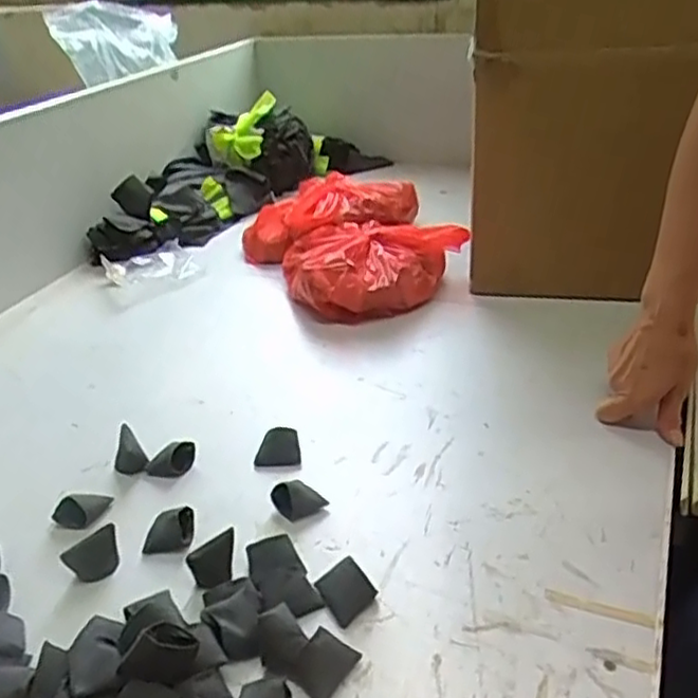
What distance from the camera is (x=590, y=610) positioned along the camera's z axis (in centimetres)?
52.4

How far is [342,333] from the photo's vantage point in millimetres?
890

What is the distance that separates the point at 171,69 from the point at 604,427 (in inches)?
38.75

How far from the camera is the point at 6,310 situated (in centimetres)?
101.0

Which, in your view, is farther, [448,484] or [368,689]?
[448,484]

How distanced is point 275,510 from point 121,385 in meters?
0.28

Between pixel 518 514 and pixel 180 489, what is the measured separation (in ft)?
1.00

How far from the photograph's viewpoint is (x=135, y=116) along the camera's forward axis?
1.19m

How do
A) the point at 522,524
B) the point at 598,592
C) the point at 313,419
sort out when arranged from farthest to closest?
the point at 313,419, the point at 522,524, the point at 598,592

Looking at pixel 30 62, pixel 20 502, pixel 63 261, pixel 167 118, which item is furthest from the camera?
pixel 30 62

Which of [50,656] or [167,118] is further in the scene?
[167,118]

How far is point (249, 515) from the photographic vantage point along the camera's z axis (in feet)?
2.06

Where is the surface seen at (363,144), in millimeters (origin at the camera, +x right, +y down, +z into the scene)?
(30, -428, 1497)

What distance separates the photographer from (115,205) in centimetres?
112.4

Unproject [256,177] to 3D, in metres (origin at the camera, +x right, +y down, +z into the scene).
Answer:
(-0.165, -0.306, 1.273)

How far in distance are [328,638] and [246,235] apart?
0.76 meters

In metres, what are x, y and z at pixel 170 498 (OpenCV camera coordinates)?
(-0.161, 0.136, 0.647)

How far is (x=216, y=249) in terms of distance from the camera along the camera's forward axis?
3.697 feet

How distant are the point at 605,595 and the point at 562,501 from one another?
9.5 cm

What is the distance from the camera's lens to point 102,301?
3.265 ft

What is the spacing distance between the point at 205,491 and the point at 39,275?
1.933ft

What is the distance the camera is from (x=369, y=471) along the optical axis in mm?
664

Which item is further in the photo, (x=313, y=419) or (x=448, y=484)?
(x=313, y=419)
